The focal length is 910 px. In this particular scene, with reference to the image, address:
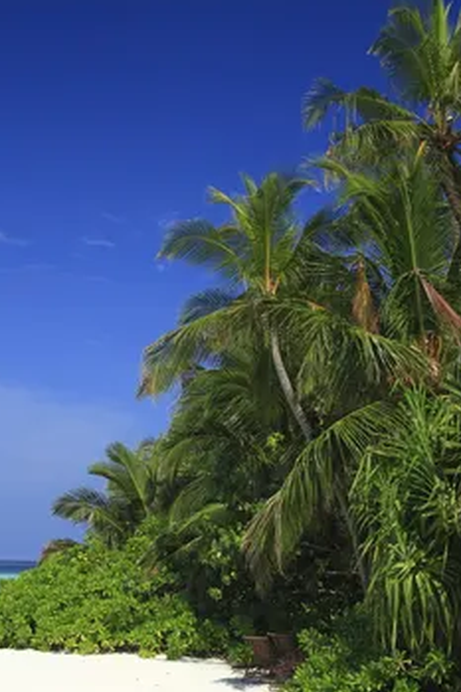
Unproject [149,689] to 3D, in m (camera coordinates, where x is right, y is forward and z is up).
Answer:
(-0.91, 10.20, -3.83)

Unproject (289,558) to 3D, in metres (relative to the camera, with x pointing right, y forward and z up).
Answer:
(0.73, 11.36, -2.62)

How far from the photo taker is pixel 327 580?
491 inches

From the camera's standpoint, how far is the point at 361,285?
10023 millimetres

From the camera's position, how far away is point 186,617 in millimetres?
13083

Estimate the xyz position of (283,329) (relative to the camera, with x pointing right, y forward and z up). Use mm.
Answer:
(601, 10392, 191)

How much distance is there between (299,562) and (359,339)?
14.4ft

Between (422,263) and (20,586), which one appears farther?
(20,586)

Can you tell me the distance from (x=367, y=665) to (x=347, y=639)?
806 mm

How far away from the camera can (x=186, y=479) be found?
17.8 metres

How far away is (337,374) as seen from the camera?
30.9 feet

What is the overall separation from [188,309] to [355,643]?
5.59 meters

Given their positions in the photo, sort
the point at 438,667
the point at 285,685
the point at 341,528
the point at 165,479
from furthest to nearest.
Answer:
the point at 165,479 > the point at 341,528 > the point at 285,685 > the point at 438,667

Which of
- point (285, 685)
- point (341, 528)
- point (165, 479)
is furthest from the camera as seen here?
point (165, 479)

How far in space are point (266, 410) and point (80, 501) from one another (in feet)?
46.3

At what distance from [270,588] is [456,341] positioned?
4645mm

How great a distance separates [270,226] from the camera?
36.2 ft

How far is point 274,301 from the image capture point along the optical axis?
32.4ft

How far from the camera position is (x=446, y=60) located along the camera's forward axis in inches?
591

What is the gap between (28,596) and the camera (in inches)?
583

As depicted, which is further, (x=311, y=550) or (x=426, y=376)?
(x=311, y=550)

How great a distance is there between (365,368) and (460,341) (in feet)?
3.16

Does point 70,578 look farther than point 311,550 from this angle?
Yes
